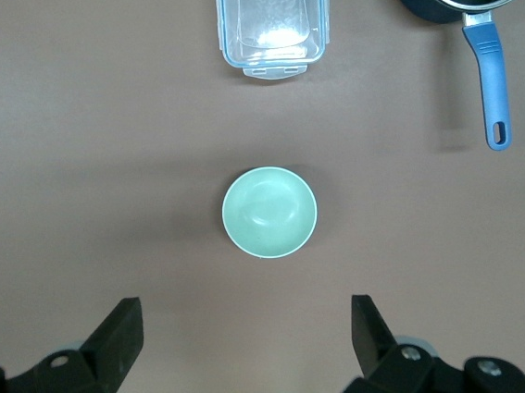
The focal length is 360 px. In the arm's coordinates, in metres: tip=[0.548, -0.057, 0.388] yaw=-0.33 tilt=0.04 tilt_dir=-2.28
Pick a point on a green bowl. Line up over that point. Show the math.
Green bowl: at (269, 203)
Spot straight below the gripper: (264, 174)
Error right in the picture ~ 0.008 m
Error up in the picture ~ -0.047 m
Picture right, in the arm's axes = (cos(yaw), sin(yaw)) = (cos(-0.33), sin(-0.33)) = (0.946, -0.324)
Picture up, in the arm's axes = (-sin(yaw), cos(yaw)) = (0.324, 0.946)
Move = error right * picture right + error up * picture up = 0.008 * (0.946, -0.324) + (-0.047) * (0.324, 0.946) = (-0.008, -0.047) m
Target = tip + move = (0.548, -0.057) + (-0.008, -0.047) = (0.540, -0.104) m
Distance to move = sqrt((-0.008)**2 + (-0.047)**2) = 0.048 m
Lined up before moving (within 0.02 m)? 0.048 >= 0.02, so no
